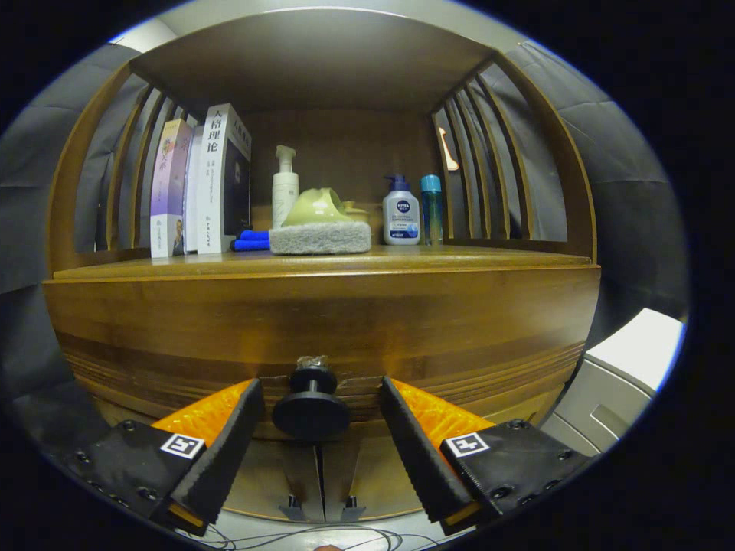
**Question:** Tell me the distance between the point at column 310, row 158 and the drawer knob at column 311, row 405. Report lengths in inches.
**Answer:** 19.9 in

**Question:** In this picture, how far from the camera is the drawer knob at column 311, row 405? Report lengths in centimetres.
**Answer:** 10.6 cm

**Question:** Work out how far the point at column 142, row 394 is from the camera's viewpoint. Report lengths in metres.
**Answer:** 0.115 m

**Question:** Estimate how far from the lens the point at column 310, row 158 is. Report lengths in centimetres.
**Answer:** 45.7 cm

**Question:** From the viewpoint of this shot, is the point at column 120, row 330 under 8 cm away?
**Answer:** no

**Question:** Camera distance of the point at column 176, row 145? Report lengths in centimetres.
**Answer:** 22.4 cm

